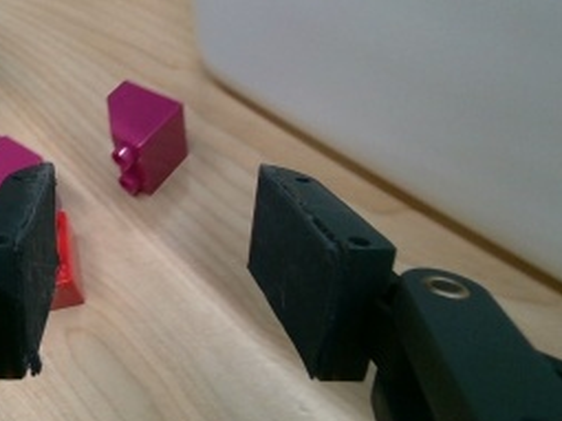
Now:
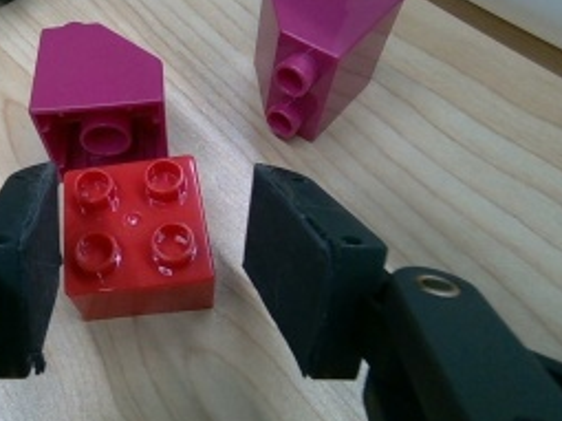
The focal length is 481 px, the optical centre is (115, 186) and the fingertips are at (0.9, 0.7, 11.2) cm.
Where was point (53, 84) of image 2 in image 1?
out of view
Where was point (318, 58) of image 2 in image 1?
[132, 146]
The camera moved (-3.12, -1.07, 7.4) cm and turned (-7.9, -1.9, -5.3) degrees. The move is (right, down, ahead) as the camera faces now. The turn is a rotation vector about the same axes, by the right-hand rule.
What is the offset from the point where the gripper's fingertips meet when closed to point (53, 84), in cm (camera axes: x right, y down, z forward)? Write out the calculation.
Same point in image 1: out of view, so can't triangulate
Depth by eye ≈ 11.4 cm
Right of the camera = (x − centre x) × depth / focal length = (53 − 115) × 11.4 / 481 = -1.5 cm
Down from the camera = (y − centre y) × depth / focal length = (84 − 186) × 11.4 / 481 = -2.4 cm
Offset = (right, down, depth) − fingertips = (-1.5, -2.4, 11.4) − (0.9, 0.7, 11.2) = (-2.4, -3.1, 0.2) cm
Between the fingers? no
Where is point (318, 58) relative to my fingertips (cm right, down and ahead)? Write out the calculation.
Same point in image 1: (132, 146)
Lens distortion: small
With the camera's turn undone = (132, 146) rotated by (7.9, 1.9, 5.3) degrees = (155, 81)
Disparity in x = 155 − 318 = -163 px
Pixels from centre = 155 − 115 = 40 px
Depth = (focal length × move right − pixels from centre × move ahead) / disparity = (481 × (-3.12) − 40 × 7.4) / (-163) = (-1500.72 − 296) / (-163) = -1796.72 / (-163) = 11.0 cm
Right of the camera = (x − centre x) × depth / focal length = (318 − 115) × 11.0 / 481 = 4.6 cm
Down from the camera = (y − centre y) × depth / focal length = (58 − 186) × 11.0 / 481 = -2.9 cm
Offset = (right, down, depth) − fingertips = (4.6, -2.9, 11.0) − (0.9, 0.7, 11.2) = (3.7, -3.6, -0.2) cm
Between the fingers? no
